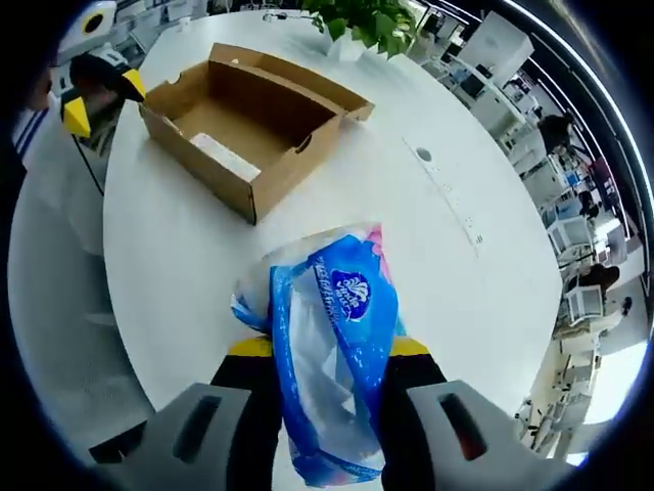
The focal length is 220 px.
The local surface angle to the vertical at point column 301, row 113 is 5°.
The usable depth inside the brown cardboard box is 8.4cm.
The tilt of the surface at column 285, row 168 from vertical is 1°.
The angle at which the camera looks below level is 66°.
